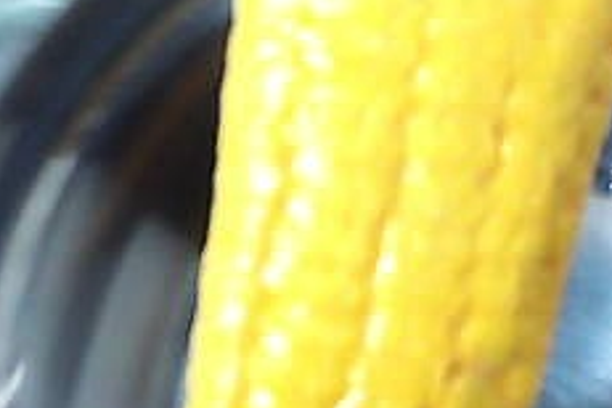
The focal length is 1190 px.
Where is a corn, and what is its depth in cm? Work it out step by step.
Pixel: (427, 147)
Edge pixels: (216, 186), (580, 223)
Apparent size = sqrt((580 - 216)**2 + (223 - 186)**2) = 366 px
True size ~ 3.2 cm
Distance = focal length * true size / apparent size = 1190 * 3.2 / 366 = 10.4 cm
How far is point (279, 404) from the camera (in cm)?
10.3
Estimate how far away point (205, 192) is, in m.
0.288
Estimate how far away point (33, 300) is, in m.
0.266
